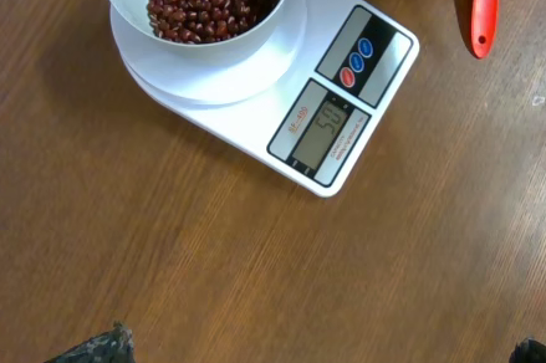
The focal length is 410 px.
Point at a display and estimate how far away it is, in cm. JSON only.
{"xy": [322, 132], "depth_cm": 30.7}
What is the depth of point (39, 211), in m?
0.31
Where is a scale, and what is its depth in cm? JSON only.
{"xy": [292, 103], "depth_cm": 30.5}
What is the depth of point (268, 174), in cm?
31.8
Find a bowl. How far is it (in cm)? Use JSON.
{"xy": [229, 51], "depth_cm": 25.9}
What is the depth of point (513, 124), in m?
0.34
